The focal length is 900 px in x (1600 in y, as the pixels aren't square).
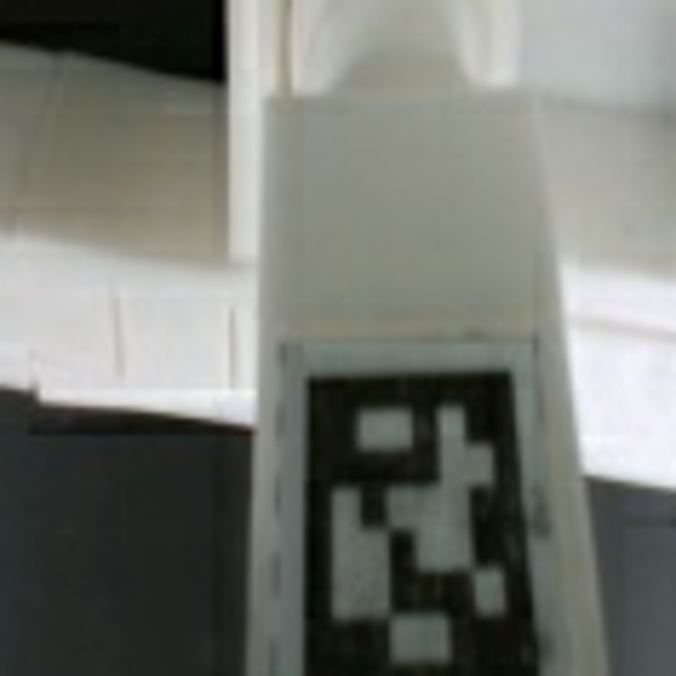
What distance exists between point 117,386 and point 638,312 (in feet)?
0.294

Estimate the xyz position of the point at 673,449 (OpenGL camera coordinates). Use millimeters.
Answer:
(59, -11, -159)

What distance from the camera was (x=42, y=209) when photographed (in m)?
0.154

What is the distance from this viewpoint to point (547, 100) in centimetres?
16.4

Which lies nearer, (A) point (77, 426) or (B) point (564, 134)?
(B) point (564, 134)

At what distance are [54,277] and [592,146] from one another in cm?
9.4

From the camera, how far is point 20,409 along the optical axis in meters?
0.212

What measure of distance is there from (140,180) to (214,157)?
1.3 centimetres

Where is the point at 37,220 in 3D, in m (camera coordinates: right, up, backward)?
(-0.050, 0.011, -0.153)

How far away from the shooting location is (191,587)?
0.763 feet

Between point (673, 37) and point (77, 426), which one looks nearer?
point (673, 37)

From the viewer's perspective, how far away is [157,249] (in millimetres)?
152

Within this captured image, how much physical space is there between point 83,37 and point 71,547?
0.089 m

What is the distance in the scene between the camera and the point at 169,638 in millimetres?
242

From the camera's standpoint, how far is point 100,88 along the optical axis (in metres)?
0.167

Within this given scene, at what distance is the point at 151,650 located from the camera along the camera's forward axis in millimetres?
244

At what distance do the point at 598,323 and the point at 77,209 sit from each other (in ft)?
0.291

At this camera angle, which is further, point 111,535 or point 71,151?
point 111,535

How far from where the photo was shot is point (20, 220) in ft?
0.502

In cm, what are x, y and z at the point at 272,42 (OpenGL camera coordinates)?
(-1.0, 2.5, -13.5)

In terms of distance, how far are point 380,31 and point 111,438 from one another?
127mm
